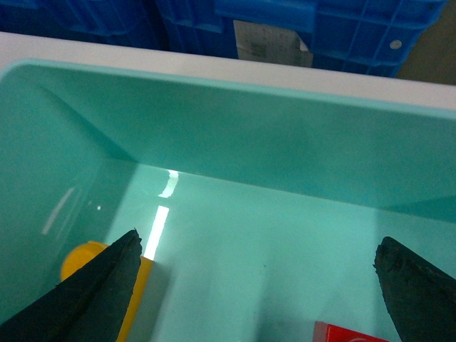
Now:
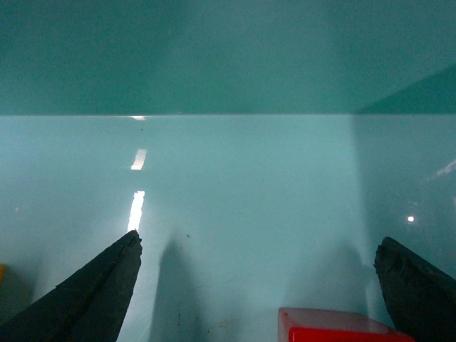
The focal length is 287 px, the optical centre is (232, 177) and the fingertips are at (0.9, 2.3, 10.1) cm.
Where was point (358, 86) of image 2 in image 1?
[387, 191]
